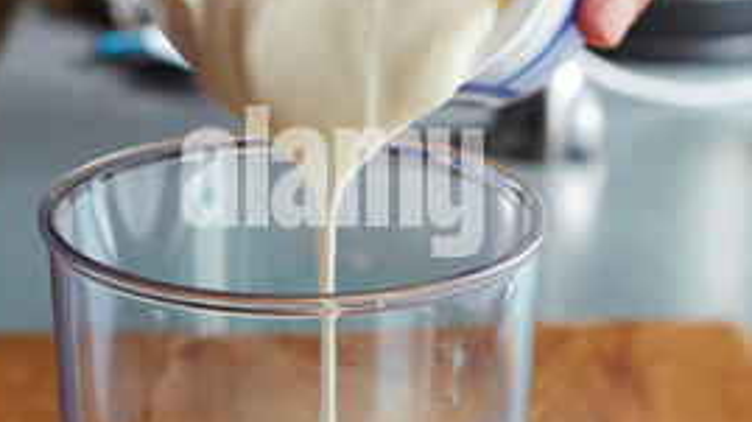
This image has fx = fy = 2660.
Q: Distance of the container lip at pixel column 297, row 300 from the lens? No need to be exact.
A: 53 cm.
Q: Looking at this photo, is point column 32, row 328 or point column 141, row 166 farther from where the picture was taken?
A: Point column 32, row 328.
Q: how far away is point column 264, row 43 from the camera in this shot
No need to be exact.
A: 60 cm.
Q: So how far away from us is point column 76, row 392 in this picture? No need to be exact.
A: 58 cm.
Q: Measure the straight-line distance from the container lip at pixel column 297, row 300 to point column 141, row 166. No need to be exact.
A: 9 cm.
